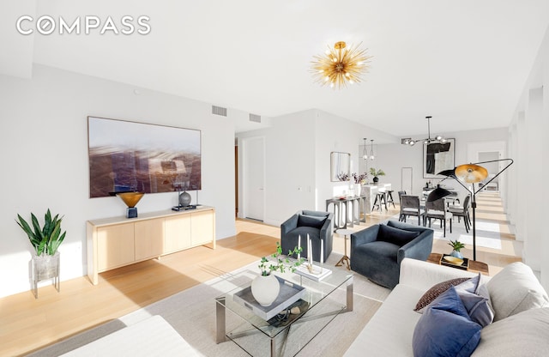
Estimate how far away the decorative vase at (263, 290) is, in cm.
196.6
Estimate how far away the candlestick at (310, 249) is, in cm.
258.8
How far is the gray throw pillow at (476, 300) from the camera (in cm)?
143.3
